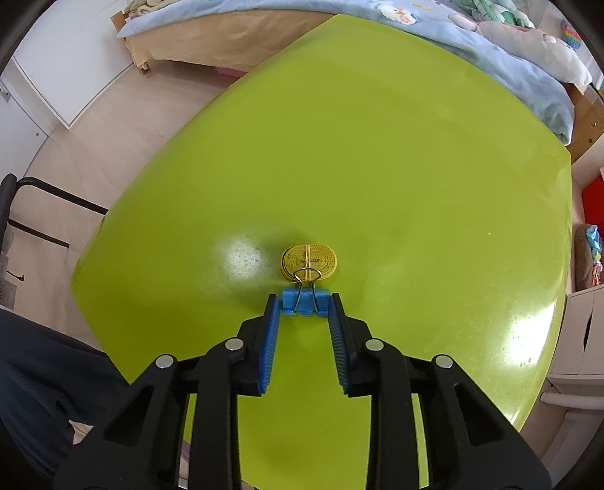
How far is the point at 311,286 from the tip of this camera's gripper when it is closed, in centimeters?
1.4

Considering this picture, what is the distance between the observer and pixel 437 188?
0.149 metres

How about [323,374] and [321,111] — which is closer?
[323,374]

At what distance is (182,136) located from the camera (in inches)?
6.87

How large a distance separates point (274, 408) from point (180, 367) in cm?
7.2

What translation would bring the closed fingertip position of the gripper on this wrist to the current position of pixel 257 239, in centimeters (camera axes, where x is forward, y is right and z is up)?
(1.2, -2.9, 3.9)

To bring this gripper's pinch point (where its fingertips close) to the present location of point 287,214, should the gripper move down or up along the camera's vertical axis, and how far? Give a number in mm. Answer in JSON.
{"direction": "up", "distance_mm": 55}

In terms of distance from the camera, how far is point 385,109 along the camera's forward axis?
175 mm

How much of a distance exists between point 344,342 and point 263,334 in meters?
0.032

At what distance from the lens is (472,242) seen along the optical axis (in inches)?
5.36

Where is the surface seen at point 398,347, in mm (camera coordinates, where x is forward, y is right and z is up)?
(119, 57, -61)

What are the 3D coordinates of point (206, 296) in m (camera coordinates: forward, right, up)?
(0.131, -0.059, -0.032)

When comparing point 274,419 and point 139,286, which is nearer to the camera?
point 274,419

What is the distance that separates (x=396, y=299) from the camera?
5.02 inches

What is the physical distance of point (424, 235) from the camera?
13.9cm

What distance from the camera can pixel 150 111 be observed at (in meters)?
0.765

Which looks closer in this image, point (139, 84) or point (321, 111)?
point (321, 111)

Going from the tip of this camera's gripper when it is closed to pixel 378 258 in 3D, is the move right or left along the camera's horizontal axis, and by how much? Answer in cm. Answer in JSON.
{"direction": "right", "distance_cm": 4.5}

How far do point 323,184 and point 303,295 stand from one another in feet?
0.244

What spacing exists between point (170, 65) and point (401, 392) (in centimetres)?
163.3

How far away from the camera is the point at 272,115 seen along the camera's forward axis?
174 mm

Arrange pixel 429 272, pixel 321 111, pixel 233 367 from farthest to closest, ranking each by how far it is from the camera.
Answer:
pixel 321 111 > pixel 429 272 > pixel 233 367

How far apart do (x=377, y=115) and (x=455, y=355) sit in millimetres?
196

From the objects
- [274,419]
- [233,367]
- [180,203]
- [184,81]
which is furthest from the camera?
[184,81]

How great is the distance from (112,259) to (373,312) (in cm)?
19.6

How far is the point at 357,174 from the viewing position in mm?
153

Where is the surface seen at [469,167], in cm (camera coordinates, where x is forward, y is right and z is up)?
(15.5, 14.6, 6.6)
